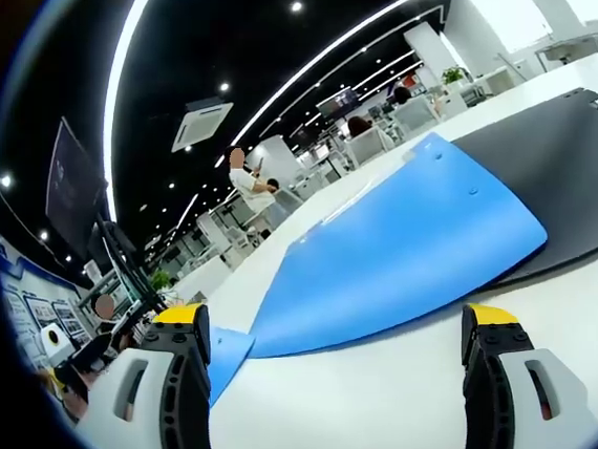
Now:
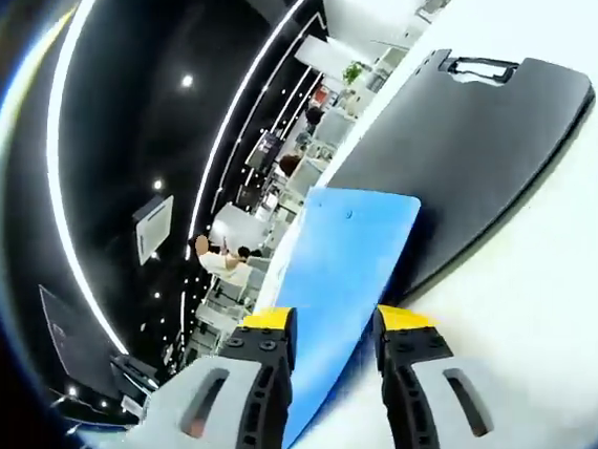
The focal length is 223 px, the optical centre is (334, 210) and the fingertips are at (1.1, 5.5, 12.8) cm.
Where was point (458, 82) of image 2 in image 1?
out of view
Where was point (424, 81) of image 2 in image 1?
[569, 106]
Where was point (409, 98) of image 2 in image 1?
[551, 111]
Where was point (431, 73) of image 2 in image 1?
[582, 104]
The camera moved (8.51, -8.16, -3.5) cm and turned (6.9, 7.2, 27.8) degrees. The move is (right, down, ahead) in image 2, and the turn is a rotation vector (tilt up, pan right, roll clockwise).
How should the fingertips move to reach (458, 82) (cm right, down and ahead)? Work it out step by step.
Same point in image 1: out of view, so can't triangulate
Depth by eye: about 16.3 cm
Right of the camera: about 12.0 cm
Down from the camera: about -12.3 cm
Offset = (right, down, depth) - fingertips = (12.0, -12.3, 16.3) - (1.1, 5.5, 12.8) = (10.9, -17.8, 3.5) cm
Would closing now pinch that exact spot? no
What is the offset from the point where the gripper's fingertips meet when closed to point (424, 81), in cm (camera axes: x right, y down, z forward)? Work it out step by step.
Same point in image 1: (569, 106)
Lens distortion: too large to triangulate
Depth by eye: about 23.3 cm
Right of the camera: about 11.5 cm
Down from the camera: about -16.5 cm
Offset = (right, down, depth) - fingertips = (11.5, -16.5, 23.3) - (1.1, 5.5, 12.8) = (10.4, -22.0, 10.5) cm
Would closing now pinch that exact spot? no
